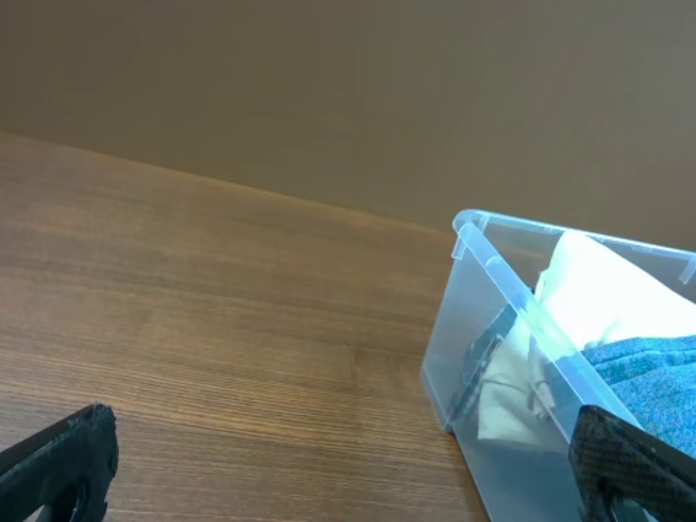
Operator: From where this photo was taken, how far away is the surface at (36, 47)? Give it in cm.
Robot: 51.2
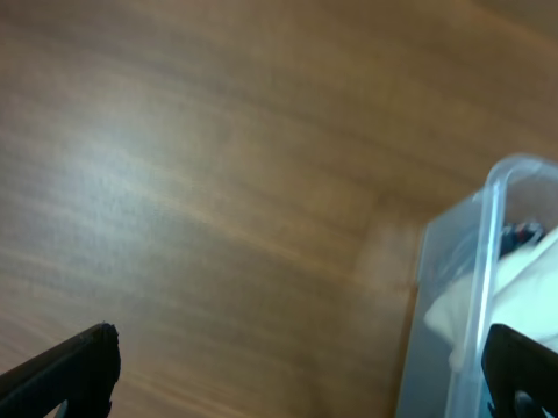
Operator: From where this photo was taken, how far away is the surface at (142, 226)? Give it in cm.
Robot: 35.4
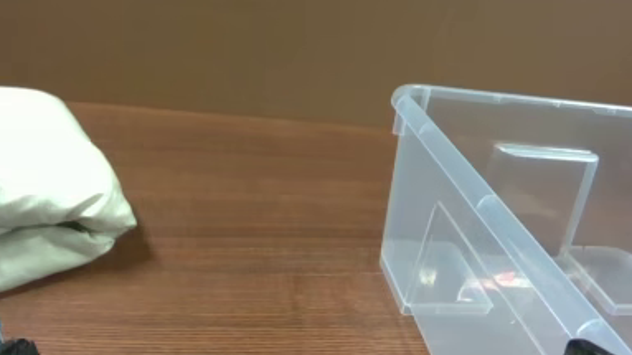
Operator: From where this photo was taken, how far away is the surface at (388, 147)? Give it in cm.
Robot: 61.4
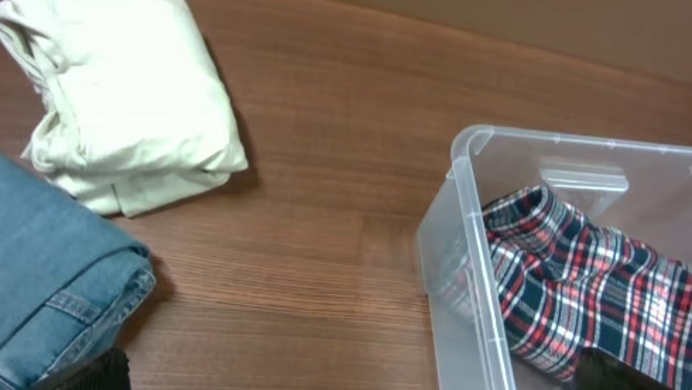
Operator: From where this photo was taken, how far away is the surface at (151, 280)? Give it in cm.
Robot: 33.4
